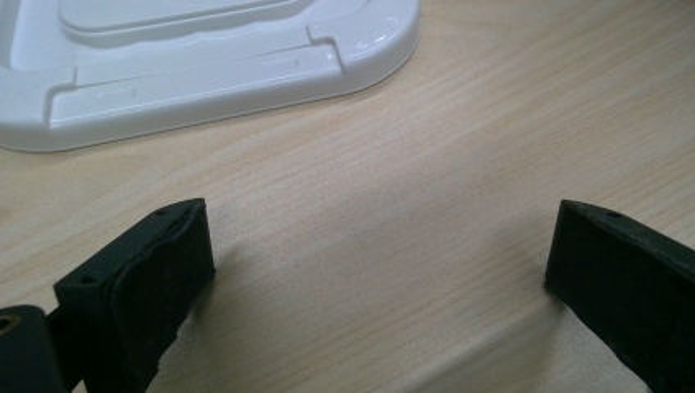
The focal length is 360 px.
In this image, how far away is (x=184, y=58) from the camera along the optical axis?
0.410 feet

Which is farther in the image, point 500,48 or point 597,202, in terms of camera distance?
point 500,48

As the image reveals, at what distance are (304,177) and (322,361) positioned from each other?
53mm

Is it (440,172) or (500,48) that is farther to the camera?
(500,48)

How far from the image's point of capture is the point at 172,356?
0.09 meters

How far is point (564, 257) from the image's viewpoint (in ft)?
0.26

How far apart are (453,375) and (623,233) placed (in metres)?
0.05

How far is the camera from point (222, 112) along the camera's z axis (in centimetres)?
11.9

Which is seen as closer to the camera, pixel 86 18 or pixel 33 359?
pixel 33 359

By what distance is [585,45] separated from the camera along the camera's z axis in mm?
138

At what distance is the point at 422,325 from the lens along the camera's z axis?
0.09 metres

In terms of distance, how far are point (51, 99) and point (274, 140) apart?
2.81 inches

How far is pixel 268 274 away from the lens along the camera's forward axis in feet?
0.33

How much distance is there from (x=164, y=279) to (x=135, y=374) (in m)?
0.02

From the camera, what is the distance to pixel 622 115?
0.12 m

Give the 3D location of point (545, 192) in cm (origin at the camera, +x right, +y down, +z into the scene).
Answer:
(6.1, -0.1, 11.0)

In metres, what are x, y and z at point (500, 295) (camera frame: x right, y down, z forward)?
(0.042, 0.027, 0.096)
